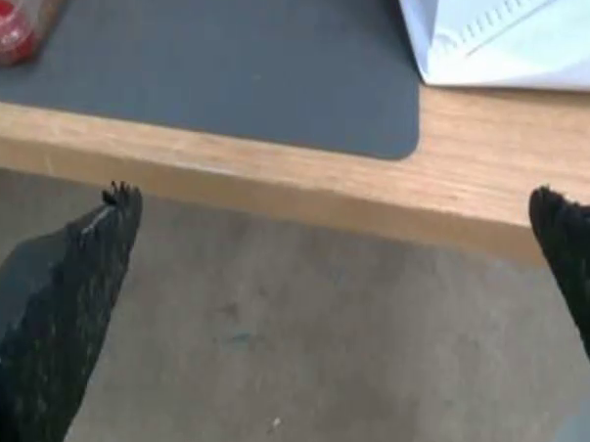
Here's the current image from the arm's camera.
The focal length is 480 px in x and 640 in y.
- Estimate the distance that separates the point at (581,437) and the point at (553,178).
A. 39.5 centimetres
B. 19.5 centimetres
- A
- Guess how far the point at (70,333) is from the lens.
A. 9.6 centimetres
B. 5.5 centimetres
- A
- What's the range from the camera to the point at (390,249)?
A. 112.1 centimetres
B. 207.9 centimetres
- A
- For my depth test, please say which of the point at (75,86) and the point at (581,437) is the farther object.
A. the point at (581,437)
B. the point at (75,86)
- A
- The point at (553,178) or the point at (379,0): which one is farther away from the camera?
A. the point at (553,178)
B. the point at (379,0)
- B
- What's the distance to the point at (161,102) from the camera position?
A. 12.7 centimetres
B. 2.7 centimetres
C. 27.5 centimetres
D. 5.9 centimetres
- C
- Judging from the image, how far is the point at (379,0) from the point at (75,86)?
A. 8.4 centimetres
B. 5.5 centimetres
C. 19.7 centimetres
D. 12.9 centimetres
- C
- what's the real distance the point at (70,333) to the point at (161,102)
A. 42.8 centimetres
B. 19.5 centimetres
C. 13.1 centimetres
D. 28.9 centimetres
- B
